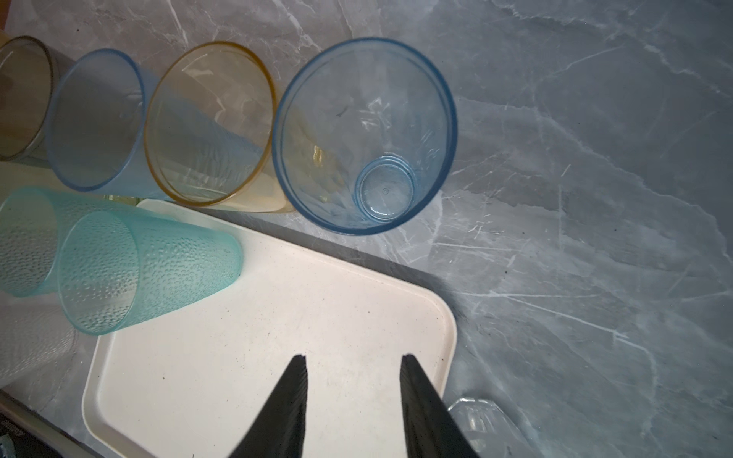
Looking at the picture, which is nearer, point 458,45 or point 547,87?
point 547,87

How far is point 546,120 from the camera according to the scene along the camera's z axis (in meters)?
0.222

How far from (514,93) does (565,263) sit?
14.4 cm

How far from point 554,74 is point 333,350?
0.306 metres

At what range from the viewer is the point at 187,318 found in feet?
0.958

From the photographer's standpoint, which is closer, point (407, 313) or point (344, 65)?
point (344, 65)

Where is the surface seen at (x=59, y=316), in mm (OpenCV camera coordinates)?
(-401, 121, 345)

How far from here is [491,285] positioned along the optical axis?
22.2 centimetres

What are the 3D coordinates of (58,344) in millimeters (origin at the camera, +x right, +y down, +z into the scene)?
(-399, 154, 343)

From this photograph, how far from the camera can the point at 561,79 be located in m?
0.221

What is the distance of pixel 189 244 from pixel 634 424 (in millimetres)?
368

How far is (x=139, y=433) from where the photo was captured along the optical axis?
0.296 m

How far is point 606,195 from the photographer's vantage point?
0.680 feet

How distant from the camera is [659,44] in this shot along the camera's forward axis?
0.206 meters

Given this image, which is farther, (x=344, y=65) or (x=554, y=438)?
(x=554, y=438)

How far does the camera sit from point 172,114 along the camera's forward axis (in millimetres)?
148

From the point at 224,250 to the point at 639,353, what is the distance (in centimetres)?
35.5
